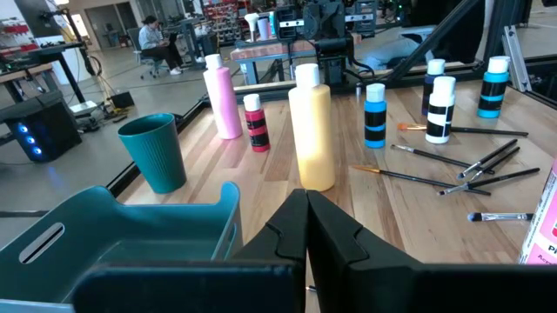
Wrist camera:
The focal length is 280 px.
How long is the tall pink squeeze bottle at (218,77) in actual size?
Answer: 162 millimeters
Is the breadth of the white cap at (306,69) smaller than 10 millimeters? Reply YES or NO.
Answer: NO
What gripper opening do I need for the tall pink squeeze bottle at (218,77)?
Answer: 48 millimeters
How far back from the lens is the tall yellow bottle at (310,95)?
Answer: 322 millimeters
